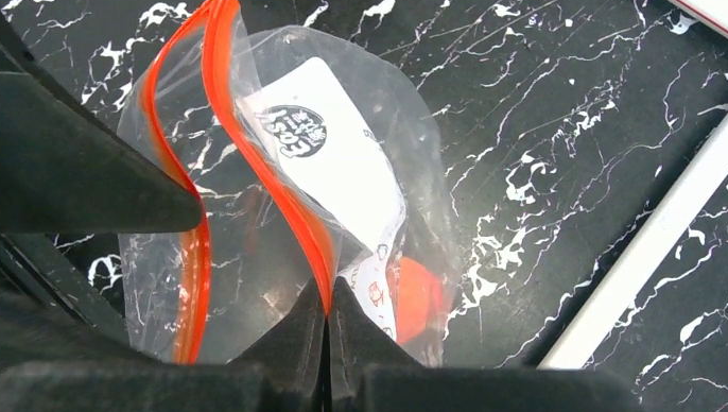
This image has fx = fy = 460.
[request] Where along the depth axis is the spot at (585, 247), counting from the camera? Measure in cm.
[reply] Roughly 39.3 centimeters.
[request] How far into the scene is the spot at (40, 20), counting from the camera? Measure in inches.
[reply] Around 15.2 inches.
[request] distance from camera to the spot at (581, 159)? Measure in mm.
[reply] Maybe 396 millimeters.
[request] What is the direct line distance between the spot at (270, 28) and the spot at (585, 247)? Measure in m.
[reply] It's about 0.323 meters.
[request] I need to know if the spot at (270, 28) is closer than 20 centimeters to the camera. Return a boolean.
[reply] false
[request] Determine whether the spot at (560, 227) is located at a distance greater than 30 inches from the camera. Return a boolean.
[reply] false
